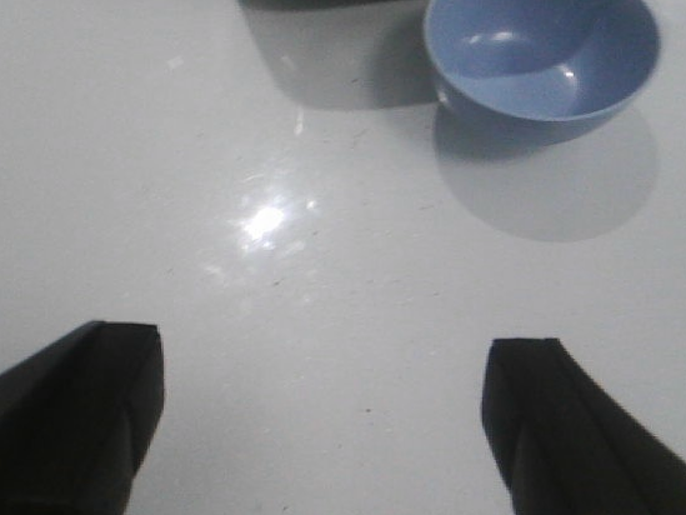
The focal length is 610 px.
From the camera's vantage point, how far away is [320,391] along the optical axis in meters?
0.320

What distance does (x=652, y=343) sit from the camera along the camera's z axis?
1.076ft

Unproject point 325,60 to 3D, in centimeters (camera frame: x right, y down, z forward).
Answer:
(-1.2, -13.7, 42.2)

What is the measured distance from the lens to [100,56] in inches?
16.89

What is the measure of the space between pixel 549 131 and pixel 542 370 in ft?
0.869

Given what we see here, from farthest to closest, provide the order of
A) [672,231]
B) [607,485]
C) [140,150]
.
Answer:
[140,150] > [672,231] > [607,485]

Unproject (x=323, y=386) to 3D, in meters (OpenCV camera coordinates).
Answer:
(-0.010, 0.067, 0.321)

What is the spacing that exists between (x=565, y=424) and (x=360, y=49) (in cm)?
38.1

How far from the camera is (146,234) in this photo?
0.363m

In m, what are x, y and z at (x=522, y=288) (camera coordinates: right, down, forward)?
(0.100, 0.017, 0.343)

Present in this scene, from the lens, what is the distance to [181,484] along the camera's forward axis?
302mm

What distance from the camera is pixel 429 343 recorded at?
1.083 feet

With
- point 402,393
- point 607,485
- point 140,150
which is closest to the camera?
point 607,485

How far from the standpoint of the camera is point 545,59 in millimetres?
408

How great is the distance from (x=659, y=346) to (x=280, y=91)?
0.274 m

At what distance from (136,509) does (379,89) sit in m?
0.286

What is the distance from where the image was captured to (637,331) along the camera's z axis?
0.331m

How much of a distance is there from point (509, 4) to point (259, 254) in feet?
0.763

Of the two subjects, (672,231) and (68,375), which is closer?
(68,375)

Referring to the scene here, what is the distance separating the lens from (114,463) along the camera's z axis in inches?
3.35

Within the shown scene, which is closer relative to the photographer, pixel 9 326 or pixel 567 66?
pixel 9 326

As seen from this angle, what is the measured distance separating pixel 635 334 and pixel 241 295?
0.697 feet
